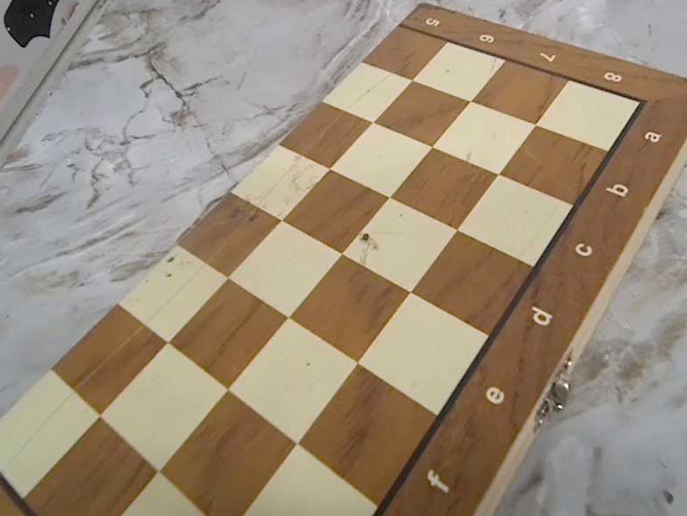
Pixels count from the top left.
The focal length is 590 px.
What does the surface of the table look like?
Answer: It has a marble-like look, pale grey and white with brownish veins.
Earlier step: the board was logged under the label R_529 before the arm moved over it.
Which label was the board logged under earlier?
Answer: The board was logged under the label R_529.
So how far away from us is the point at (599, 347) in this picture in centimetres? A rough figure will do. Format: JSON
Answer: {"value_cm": 18}
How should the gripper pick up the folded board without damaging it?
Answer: Grip it firmly by its wooden edges and keep it level, avoiding pressure on the small metal clasp.
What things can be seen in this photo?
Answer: There is a folded wooden chessboard with a metal clasp on a marble-look surface, and part of a pale object with a black shape on it in the top left corner.
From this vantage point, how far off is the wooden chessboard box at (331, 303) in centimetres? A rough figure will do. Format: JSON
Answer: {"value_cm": 17}
